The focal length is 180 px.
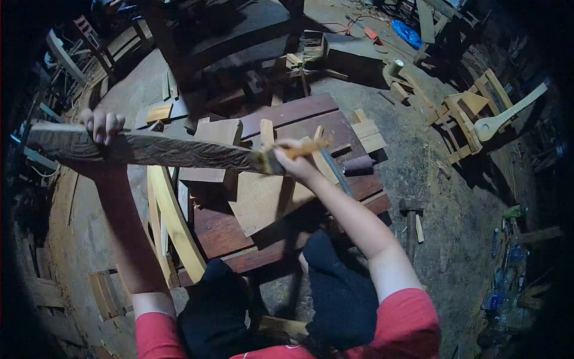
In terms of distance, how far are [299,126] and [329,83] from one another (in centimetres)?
37.1

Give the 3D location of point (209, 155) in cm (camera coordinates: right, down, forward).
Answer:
(-12.7, -4.5, 27.4)

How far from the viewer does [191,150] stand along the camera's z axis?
24.4cm

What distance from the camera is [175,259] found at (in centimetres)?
52.0

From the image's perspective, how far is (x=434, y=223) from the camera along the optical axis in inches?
25.75

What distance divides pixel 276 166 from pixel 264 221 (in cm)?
17.4

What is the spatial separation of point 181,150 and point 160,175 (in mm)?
394

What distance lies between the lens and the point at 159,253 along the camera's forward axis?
48.5 cm

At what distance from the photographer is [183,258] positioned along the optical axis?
17.78 inches

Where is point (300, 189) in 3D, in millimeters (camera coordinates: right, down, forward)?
(34, 17, 514)

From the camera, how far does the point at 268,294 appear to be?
0.58 meters

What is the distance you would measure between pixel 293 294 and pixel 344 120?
68.0 centimetres

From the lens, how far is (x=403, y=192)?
0.69m

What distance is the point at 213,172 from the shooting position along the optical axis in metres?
0.48

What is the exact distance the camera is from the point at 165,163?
20.3 centimetres

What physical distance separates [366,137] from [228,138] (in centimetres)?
53.3

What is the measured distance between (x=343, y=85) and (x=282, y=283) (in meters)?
0.94

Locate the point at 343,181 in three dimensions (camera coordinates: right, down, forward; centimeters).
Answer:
(18.3, -0.7, 58.8)
